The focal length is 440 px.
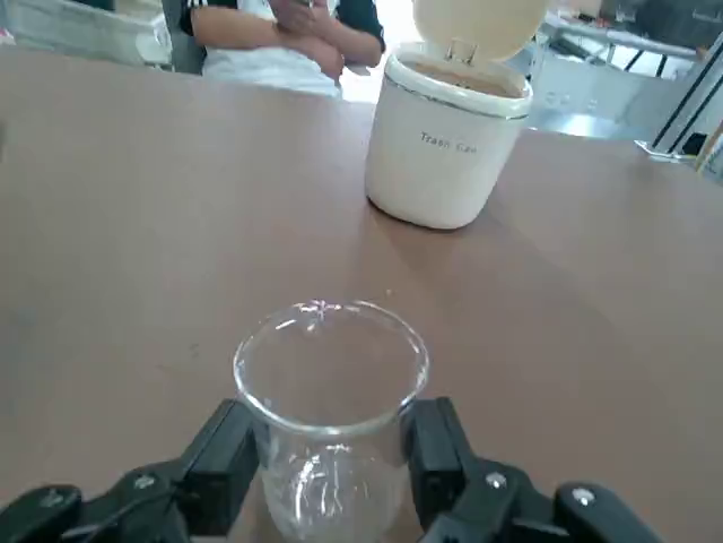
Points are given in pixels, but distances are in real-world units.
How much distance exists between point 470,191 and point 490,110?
0.257ft

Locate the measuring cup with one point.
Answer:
[329,390]

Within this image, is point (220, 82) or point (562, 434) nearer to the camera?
point (562, 434)

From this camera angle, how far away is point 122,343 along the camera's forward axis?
0.266 m

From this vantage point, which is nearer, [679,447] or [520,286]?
[679,447]

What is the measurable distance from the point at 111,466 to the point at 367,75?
1.242 meters

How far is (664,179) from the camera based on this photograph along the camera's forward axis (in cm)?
68.0

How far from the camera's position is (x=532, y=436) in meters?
0.275

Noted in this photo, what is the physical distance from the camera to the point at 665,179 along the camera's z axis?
0.681 meters

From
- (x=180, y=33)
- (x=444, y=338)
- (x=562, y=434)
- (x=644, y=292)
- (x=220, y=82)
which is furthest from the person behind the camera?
(x=180, y=33)

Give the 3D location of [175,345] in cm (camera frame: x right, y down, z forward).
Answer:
(-11.8, 4.3, 27.2)

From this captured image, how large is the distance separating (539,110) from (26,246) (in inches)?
103.18

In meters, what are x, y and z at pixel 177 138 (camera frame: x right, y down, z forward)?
(-0.201, -0.148, 0.467)

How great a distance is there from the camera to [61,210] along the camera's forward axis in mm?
344

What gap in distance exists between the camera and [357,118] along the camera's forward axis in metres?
0.612

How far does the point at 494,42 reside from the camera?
40.9cm

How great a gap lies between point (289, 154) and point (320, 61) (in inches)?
28.81

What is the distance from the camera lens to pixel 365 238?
0.399 metres
